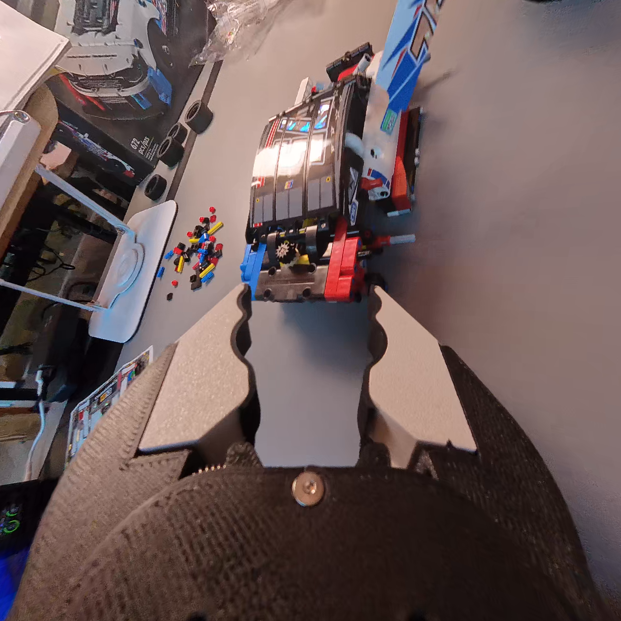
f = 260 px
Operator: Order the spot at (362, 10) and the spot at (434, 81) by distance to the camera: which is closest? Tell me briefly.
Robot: It looks like the spot at (434, 81) is nearer.
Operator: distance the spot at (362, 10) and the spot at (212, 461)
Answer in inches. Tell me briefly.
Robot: approx 17.5 inches
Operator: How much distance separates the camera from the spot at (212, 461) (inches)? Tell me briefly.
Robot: It's about 2.6 inches away.
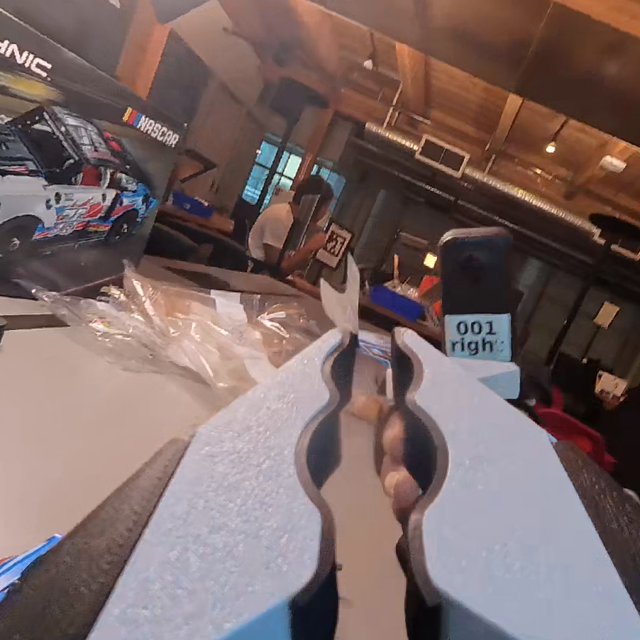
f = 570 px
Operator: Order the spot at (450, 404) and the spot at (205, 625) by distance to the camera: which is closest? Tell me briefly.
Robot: It looks like the spot at (205, 625) is nearer.
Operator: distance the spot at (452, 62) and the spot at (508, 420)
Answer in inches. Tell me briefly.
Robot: approx 191.0 inches
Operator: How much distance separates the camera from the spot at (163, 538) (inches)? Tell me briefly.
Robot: It's about 3.0 inches away.
